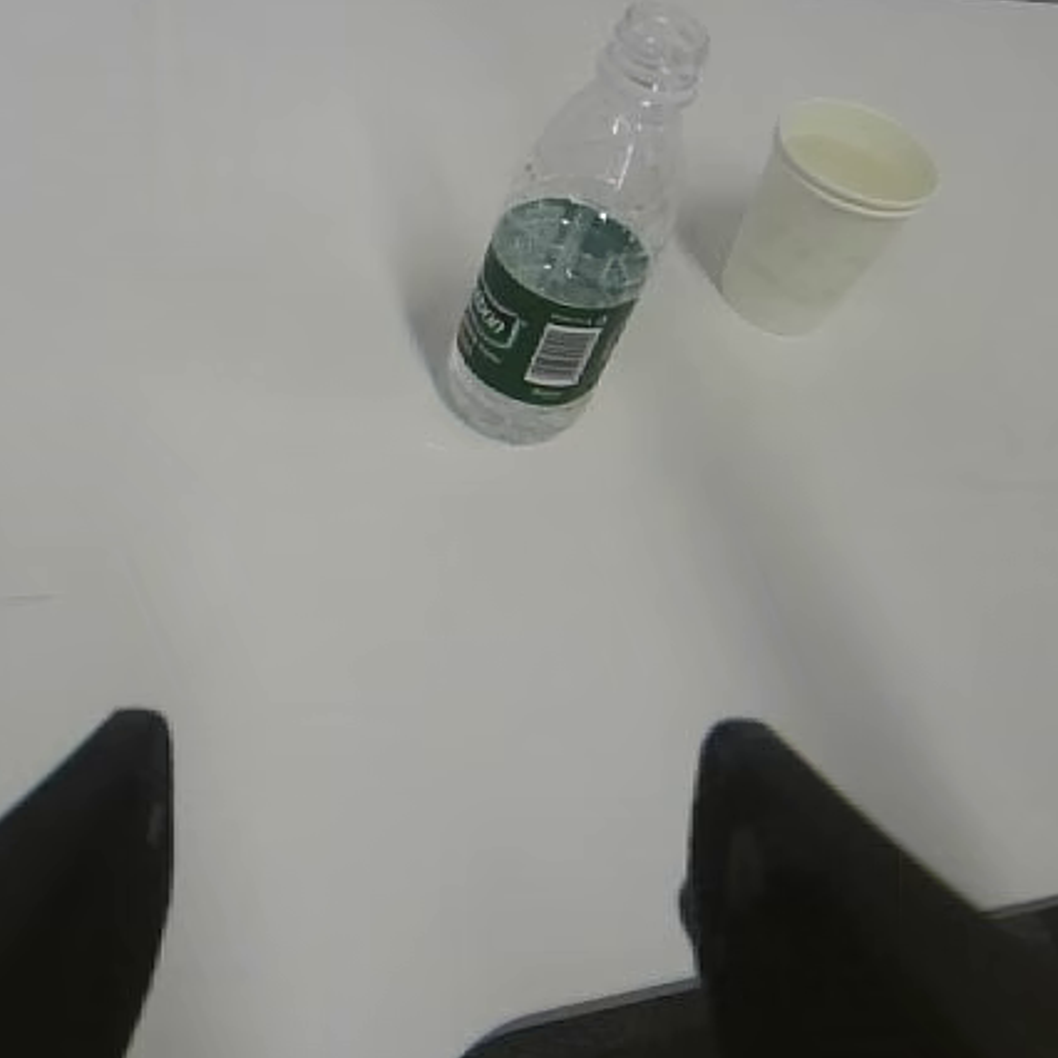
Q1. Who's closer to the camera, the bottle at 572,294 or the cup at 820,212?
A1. the bottle

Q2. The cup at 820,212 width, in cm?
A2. 6.2 cm

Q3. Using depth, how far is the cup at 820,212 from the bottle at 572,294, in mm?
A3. 150 mm

